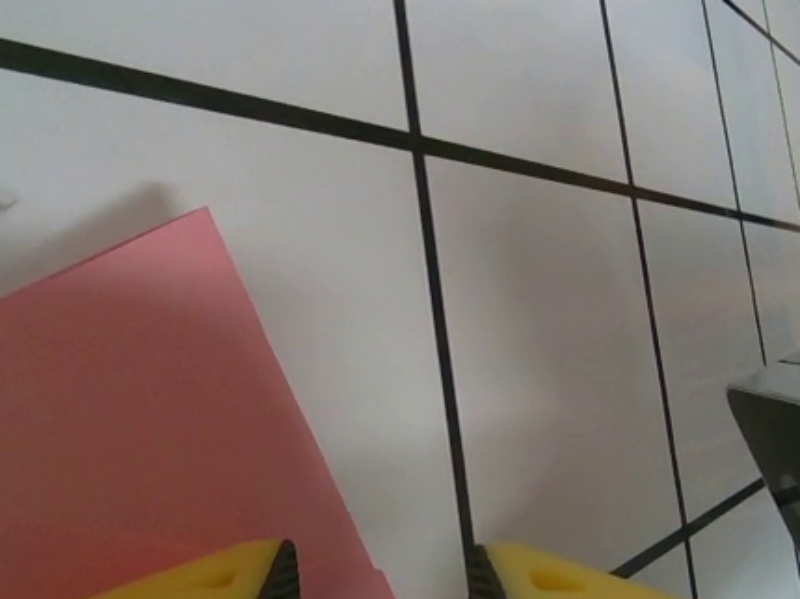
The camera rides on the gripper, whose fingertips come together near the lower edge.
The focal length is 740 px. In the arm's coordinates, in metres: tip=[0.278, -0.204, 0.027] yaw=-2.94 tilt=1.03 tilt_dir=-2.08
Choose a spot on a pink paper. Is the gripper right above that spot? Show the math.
Pink paper: pixel (101, 432)
Spot straight below the gripper: (304, 567)
Offset right in the image ≈ -0.032 m
Offset up in the image ≈ 0.018 m
Image right, in the arm's axes = (cos(yaw), sin(yaw)) = (cos(-2.94), sin(-2.94)) = (-0.980, -0.200)
Image up, in the arm's axes = (-sin(yaw), cos(yaw)) = (0.200, -0.980)
Move = offset right · image right + offset up · image up = -0.032 · (-0.980, -0.200) + 0.018 · (0.200, -0.980) = (0.035, -0.011) m
New position = tip + move = (0.278, -0.204) + (0.035, -0.011) = (0.313, -0.215) m
Distance to move = √(0.035² + (-0.011)²) = 0.037 m
Lined up (within 0.02 m)? 0.037 ≥ 0.02, so no
